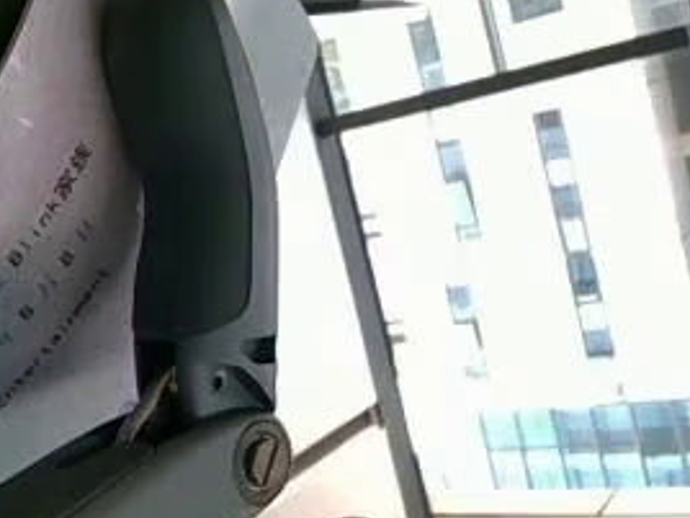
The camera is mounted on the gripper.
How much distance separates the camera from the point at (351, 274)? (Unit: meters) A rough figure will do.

~4.17 meters

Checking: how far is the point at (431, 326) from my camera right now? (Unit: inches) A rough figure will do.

~166 inches

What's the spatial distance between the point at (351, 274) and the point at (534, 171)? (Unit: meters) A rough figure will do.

~0.75 meters

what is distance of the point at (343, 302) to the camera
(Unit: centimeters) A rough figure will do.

~410 centimeters

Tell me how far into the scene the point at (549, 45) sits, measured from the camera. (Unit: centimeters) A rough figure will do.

~382 centimeters

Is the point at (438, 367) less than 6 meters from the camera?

Yes

